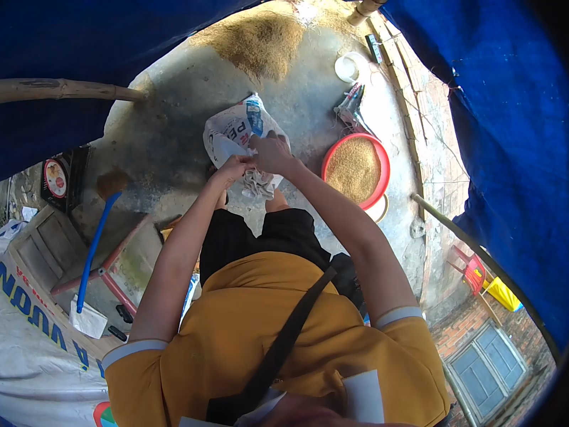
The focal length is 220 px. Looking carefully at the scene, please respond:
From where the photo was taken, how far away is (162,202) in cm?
113.0

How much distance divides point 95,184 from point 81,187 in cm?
12.5

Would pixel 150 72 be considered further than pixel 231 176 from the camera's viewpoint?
Yes

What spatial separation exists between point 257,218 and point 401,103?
1.219 m

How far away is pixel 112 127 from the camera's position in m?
0.885

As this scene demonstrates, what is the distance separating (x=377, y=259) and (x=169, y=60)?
1.231 metres

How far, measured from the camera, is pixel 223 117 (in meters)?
0.737

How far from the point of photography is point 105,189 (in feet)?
3.103

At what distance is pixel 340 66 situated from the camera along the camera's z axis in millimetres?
995

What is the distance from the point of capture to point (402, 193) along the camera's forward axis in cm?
146.1

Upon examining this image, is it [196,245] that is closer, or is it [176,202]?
[196,245]

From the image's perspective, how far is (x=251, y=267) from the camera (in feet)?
1.186

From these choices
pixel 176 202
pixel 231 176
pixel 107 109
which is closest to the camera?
pixel 231 176

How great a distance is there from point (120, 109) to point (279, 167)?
1.109 meters

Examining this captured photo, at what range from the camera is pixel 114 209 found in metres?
1.048

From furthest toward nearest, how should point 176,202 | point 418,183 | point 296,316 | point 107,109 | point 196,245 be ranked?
point 418,183 > point 176,202 > point 107,109 > point 196,245 > point 296,316

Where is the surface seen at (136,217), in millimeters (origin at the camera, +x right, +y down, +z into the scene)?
(-896, 25, 1117)

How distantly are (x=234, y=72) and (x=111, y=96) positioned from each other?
61.2 centimetres

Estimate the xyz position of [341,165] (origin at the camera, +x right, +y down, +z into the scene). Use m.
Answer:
(0.315, -0.258, 1.150)

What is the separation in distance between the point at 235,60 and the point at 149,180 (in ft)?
2.669

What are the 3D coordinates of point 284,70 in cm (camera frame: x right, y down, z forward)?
(2.0, -74.4, 96.7)

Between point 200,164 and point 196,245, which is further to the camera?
point 200,164

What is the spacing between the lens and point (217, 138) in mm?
639
